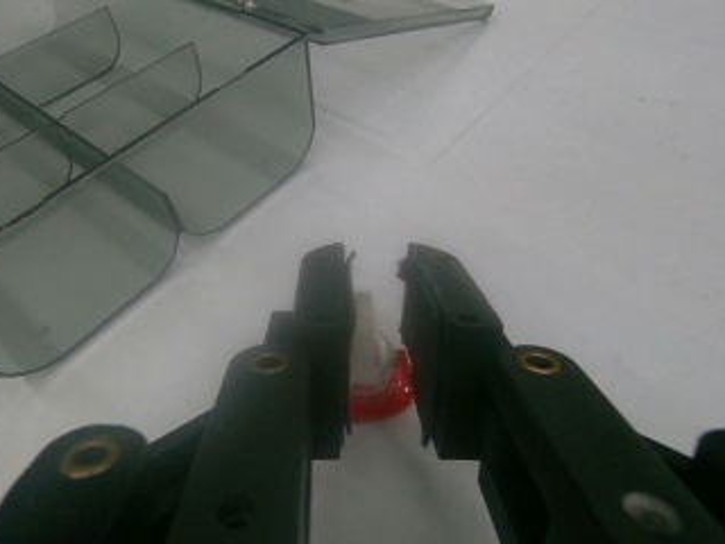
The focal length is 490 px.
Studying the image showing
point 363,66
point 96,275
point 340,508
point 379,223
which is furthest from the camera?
point 363,66

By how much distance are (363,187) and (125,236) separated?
77mm

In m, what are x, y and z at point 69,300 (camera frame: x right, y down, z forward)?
(-0.075, 0.007, 0.122)

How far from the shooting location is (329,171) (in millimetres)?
172

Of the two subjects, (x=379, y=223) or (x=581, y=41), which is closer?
(x=379, y=223)

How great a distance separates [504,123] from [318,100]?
7.3 cm

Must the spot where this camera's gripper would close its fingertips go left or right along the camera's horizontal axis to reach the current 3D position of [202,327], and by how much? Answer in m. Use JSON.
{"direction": "left", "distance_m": 0.047}

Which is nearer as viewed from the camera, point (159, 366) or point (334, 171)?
point (159, 366)

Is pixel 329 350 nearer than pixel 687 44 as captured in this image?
Yes

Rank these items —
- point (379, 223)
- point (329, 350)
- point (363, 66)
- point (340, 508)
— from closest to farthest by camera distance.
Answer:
point (329, 350) < point (340, 508) < point (379, 223) < point (363, 66)

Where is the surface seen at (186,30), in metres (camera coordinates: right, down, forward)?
(-0.066, -0.091, 0.181)

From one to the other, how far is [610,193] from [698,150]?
4.1 cm

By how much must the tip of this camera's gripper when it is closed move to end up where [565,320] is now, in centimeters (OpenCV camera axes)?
(5.1, 0.6, 2.1)

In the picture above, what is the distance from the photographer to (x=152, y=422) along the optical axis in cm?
11.7

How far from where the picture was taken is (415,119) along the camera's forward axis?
0.19 m

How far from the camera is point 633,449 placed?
0.174ft

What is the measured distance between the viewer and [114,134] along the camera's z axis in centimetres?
17.8

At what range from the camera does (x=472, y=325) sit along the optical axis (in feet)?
0.24

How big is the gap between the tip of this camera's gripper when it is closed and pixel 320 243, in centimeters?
4.5

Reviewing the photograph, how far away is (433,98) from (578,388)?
158mm

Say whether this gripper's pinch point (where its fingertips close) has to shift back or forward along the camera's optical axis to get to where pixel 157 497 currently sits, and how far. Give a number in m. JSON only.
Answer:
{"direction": "back", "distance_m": 0.059}

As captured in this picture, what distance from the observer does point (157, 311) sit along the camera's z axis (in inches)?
5.39

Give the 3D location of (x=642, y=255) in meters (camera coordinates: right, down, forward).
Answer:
(0.081, -0.005, 0.147)

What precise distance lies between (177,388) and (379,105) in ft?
0.43

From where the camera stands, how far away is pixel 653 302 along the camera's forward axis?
0.14m

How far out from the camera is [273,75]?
14.0 centimetres
